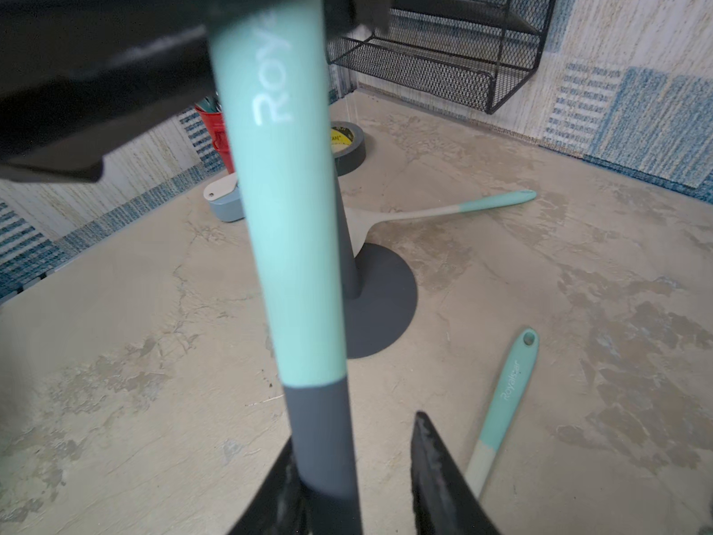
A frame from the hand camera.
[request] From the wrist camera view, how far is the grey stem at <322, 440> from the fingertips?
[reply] About 38 mm straight-line.
